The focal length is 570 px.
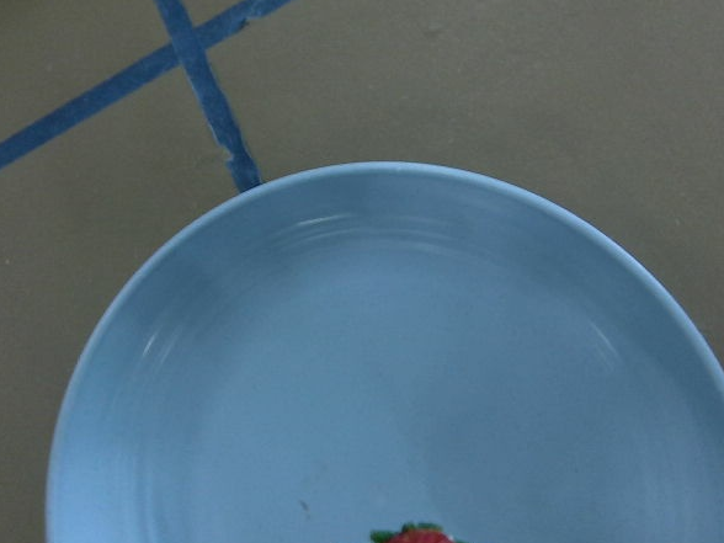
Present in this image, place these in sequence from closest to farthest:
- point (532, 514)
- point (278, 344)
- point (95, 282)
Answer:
point (532, 514)
point (278, 344)
point (95, 282)

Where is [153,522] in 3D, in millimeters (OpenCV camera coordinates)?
(-68, 82, 186)

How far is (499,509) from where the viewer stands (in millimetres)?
169

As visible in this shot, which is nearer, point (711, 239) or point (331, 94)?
point (711, 239)

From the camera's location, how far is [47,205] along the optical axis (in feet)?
0.706

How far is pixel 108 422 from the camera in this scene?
0.182 meters

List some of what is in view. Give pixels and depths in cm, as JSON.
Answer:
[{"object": "plate", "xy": [222, 386], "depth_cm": 18.9}]

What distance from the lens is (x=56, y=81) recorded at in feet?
0.719

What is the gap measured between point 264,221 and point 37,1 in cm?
14.0

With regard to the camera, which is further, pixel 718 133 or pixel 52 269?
pixel 52 269

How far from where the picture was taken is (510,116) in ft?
0.601

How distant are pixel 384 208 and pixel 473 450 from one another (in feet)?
0.258

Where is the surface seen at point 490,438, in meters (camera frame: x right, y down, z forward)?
(0.039, 0.051, 0.172)

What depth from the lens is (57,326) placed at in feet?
0.689

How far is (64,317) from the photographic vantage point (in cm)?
21.0

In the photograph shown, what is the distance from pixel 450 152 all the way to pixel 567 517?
117 mm

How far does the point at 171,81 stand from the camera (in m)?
0.209

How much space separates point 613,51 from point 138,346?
0.581ft
